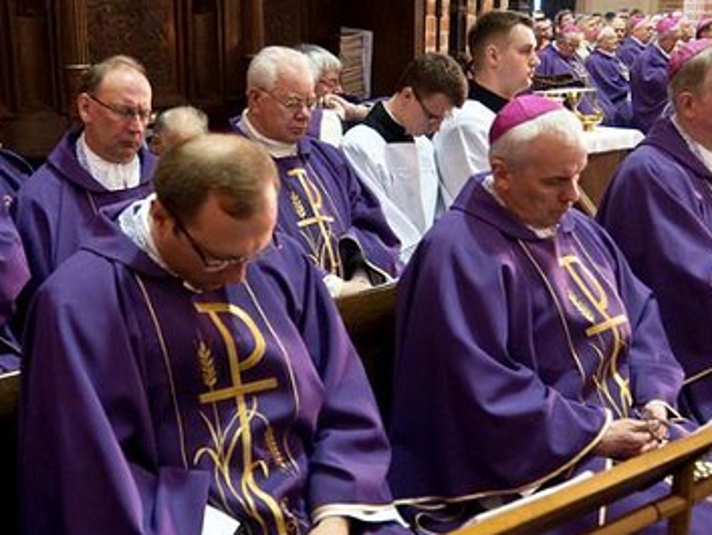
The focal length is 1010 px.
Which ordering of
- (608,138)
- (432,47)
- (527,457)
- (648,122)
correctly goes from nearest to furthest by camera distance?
(527,457) → (608,138) → (432,47) → (648,122)

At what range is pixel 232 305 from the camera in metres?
2.38

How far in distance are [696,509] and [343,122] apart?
3.63 meters

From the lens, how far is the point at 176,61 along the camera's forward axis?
5.91 metres

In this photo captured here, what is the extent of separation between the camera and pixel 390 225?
4798 millimetres

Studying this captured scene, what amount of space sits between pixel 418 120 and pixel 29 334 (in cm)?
302

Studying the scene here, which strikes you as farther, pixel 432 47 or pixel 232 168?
pixel 432 47

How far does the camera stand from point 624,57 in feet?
40.3

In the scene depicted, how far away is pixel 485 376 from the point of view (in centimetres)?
270

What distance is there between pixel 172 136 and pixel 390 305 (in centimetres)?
114

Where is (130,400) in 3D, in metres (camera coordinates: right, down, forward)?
(-0.49, 0.29, 2.18)

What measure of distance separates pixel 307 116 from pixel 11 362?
1.55 metres

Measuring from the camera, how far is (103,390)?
215 cm

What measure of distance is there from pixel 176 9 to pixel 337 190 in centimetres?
216

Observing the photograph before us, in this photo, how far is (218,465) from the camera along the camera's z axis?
228 cm

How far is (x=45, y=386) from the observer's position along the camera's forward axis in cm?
211

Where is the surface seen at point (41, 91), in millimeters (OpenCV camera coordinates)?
(-1705, -950, 5405)

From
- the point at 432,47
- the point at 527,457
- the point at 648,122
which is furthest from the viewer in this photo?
the point at 648,122

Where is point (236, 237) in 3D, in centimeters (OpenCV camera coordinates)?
(-25, -6, 214)

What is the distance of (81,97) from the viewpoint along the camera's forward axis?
3809 mm

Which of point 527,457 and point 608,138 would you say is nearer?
point 527,457

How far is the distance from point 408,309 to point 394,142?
2.24 meters

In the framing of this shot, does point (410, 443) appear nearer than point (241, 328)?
No
